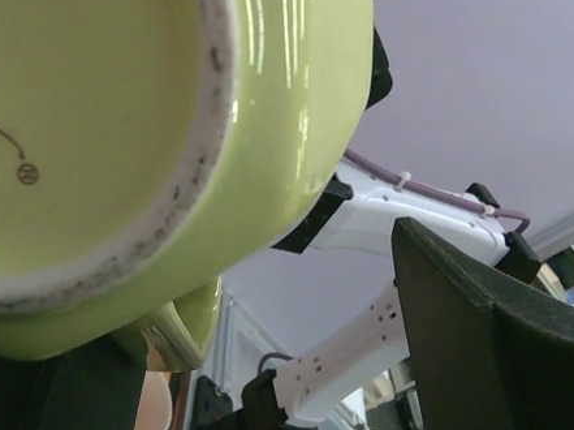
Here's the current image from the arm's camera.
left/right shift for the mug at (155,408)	Left: 123 mm.
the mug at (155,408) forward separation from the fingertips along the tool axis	40 mm.
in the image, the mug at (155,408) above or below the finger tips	Below.
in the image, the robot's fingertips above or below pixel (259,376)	Above.
